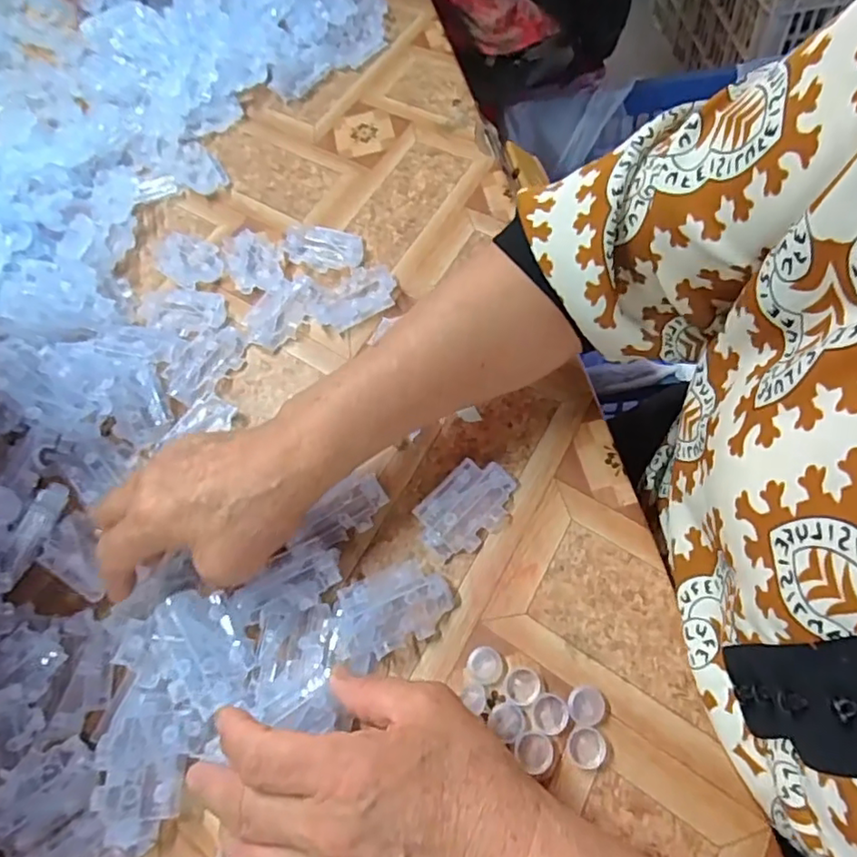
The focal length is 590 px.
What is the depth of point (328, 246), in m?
0.497
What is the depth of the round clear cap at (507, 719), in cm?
32.5
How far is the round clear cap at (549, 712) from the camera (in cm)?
32.4
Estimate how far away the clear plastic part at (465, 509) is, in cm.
37.9
